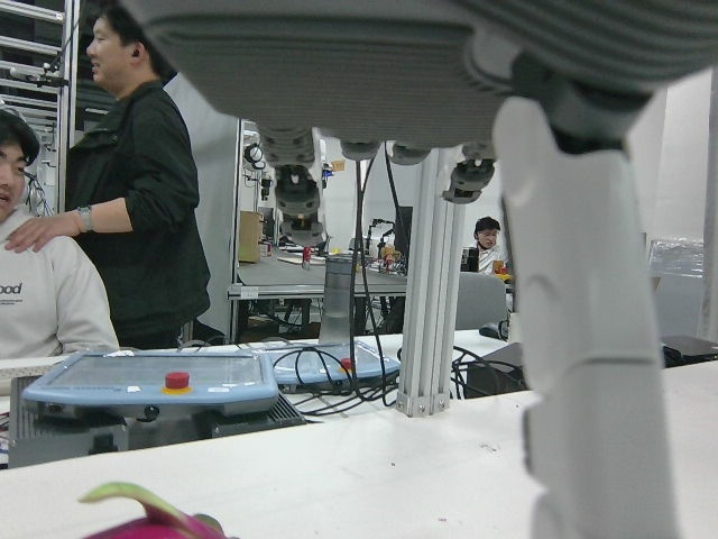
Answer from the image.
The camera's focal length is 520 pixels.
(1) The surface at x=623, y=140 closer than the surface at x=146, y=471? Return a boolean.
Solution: True
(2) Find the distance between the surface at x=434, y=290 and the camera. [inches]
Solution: About 25.3 inches
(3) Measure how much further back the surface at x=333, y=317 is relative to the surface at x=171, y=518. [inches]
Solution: About 40.6 inches
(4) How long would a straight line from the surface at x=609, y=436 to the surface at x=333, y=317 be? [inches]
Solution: About 47.6 inches
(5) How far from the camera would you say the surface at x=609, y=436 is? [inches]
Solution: About 2.6 inches
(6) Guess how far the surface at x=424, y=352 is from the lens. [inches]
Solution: About 25.5 inches
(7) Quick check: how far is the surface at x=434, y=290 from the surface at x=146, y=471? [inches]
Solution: About 14.5 inches
